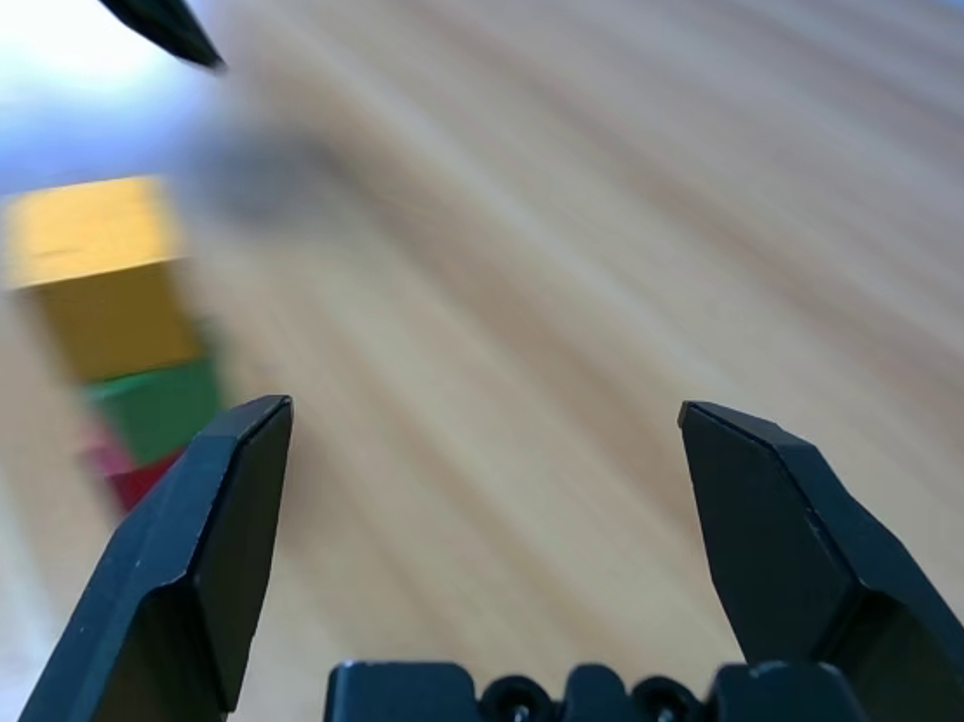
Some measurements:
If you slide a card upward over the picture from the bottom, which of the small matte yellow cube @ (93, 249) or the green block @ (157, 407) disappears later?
the small matte yellow cube

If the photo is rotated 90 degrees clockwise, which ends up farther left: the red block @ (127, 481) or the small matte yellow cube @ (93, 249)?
the red block

